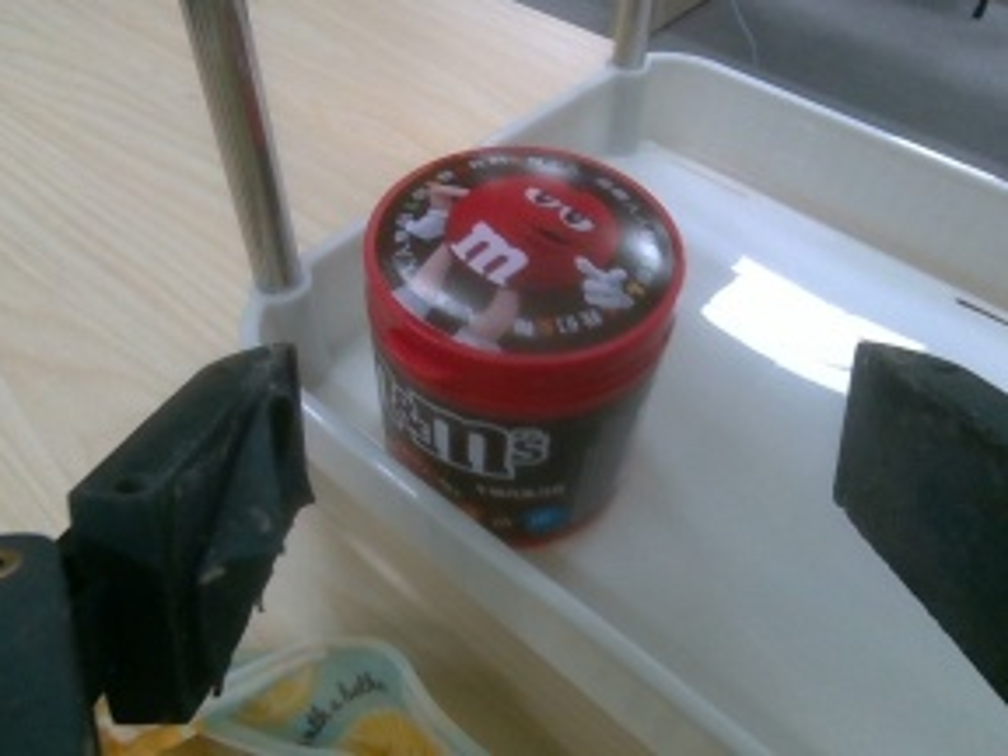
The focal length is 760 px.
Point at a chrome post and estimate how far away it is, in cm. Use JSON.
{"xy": [236, 110], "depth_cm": 15.4}
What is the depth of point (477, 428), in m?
0.15
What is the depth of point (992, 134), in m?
1.52
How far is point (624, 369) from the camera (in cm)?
14.3
